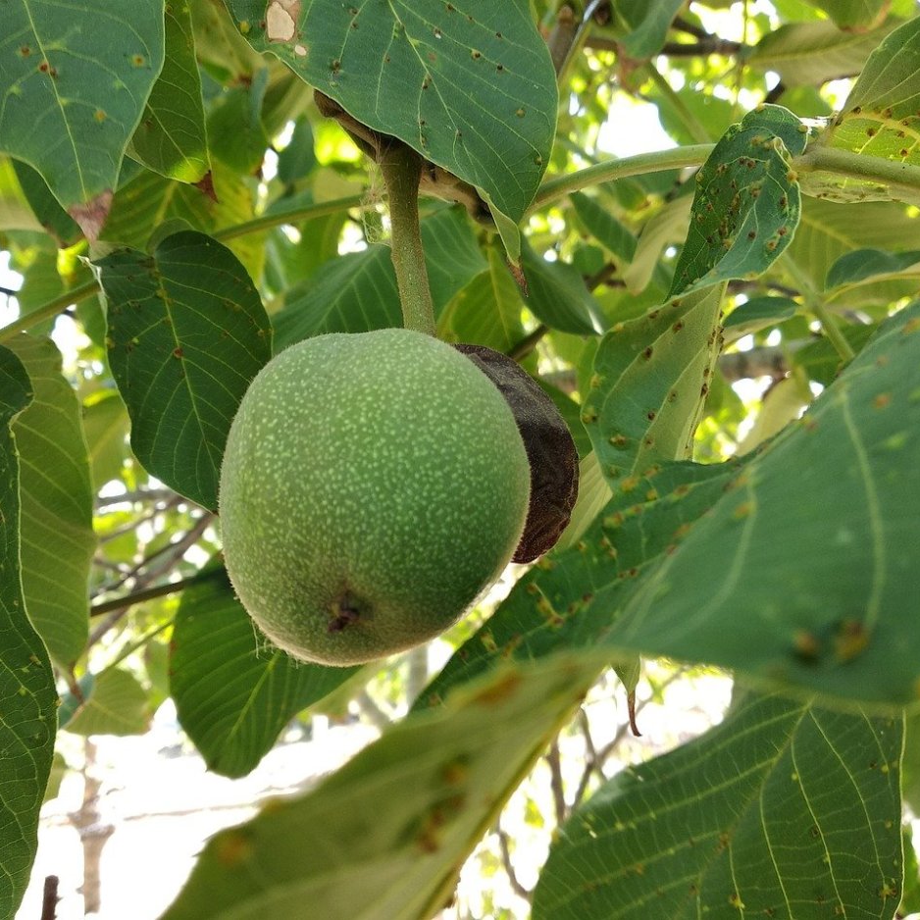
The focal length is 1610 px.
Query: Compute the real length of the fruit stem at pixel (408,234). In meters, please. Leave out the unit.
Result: 0.030
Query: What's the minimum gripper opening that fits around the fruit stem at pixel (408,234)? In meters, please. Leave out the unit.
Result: 0.004
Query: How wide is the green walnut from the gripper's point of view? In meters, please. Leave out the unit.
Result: 0.046
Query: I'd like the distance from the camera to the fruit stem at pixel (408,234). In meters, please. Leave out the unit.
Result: 0.250
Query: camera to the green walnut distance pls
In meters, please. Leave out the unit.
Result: 0.209
